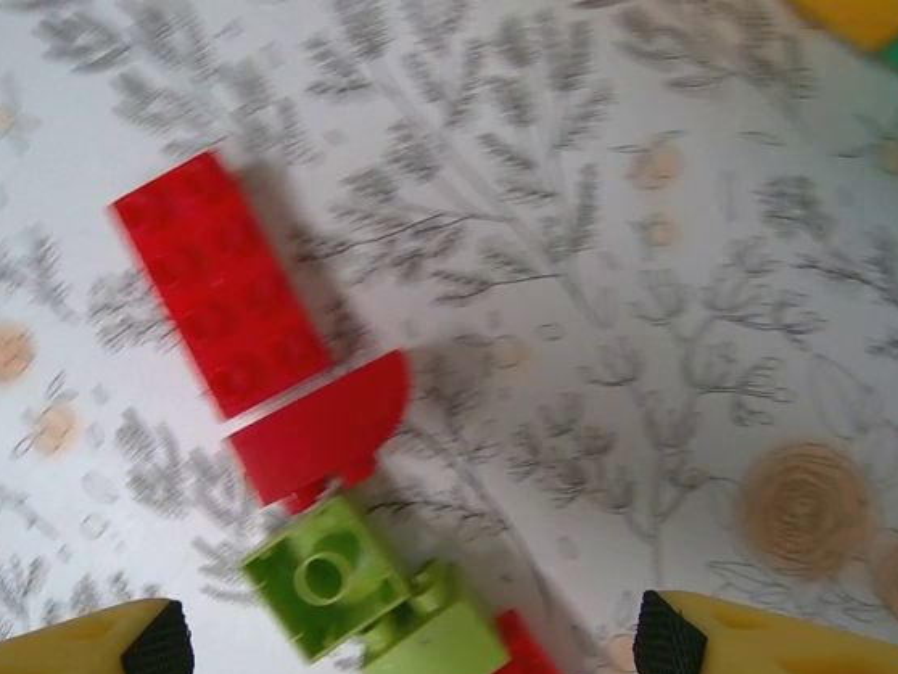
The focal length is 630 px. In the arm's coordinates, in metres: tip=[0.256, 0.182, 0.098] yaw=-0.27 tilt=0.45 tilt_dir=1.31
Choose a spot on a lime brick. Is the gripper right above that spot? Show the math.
Lime brick: at (321, 575)
Spot straight below the gripper: (411, 513)
Gap right in the picture: about -0.024 m
Gap up in the picture: about -0.012 m
Picture right, in the arm's axes = (cos(yaw), sin(yaw)) = (cos(-0.27), sin(-0.27)) = (0.964, -0.267)
Picture up, in the arm's axes = (-sin(yaw), cos(yaw)) = (0.267, 0.964)
Move = gap right * picture right + gap up * picture up = -0.024 * (0.964, -0.267) + (-0.012) * (0.267, 0.964) = (-0.026, -0.005) m
Goal = tip + move = (0.256, 0.182) + (-0.026, -0.005) = (0.230, 0.177) m
Distance to move = sqrt((-0.026)^2 + (-0.005)^2) = 0.026 m
Lined up (within 0.02 m)? 0.026 >= 0.02, so no
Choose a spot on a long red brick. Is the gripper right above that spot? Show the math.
Long red brick: at (216, 282)
Spot straight below the gripper: (411, 513)
Gap right in the picture: about -0.049 m
Gap up in the picture: about 0.063 m
Picture right, in the arm's axes = (cos(yaw), sin(yaw)) = (cos(-0.27), sin(-0.27)) = (0.964, -0.267)
Picture up, in the arm's axes = (-sin(yaw), cos(yaw)) = (0.267, 0.964)
Move = gap right * picture right + gap up * picture up = -0.049 * (0.964, -0.267) + 0.063 * (0.267, 0.964) = (-0.030, 0.074) m
Goal = tip + move = (0.256, 0.182) + (-0.030, 0.074) = (0.226, 0.256) m
Distance to move = sqrt((-0.030)^2 + 0.074^2) = 0.080 m
Lined up (within 0.02 m)? 0.080 >= 0.02, so no
